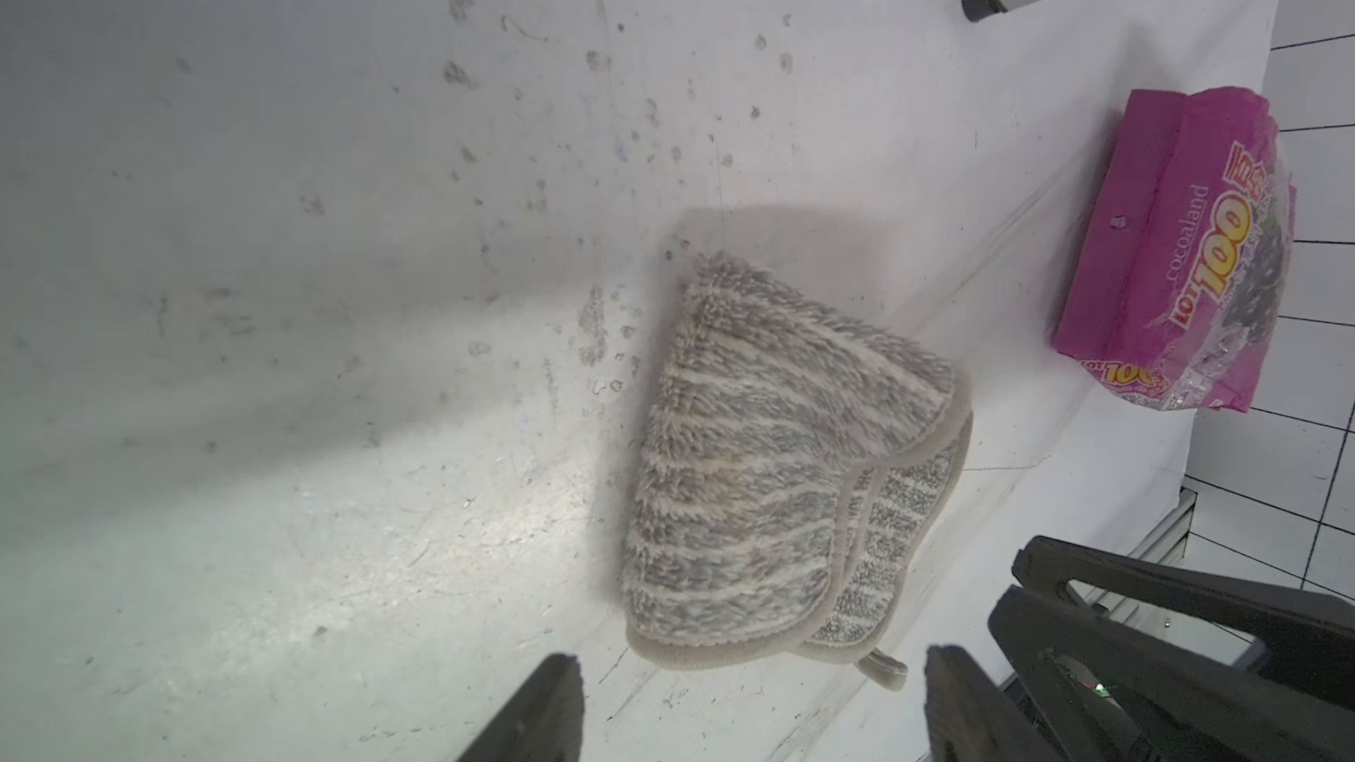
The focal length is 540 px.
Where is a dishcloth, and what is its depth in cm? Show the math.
Position in the image: (808, 426)
Opposite edges: (744, 661), (840, 313)
Apparent size = sqrt((840 - 744)^2 + (661 - 313)^2) = 361 px
Actual size: about 10.6 cm
Distance = focal length * actual size / apparent size = 540 * 10.6 / 361 = 15.9 cm
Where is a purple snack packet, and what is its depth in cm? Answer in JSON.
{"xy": [1170, 309], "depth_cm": 25.8}
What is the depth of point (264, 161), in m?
0.101
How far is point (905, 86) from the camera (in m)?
0.192
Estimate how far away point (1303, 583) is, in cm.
48.5
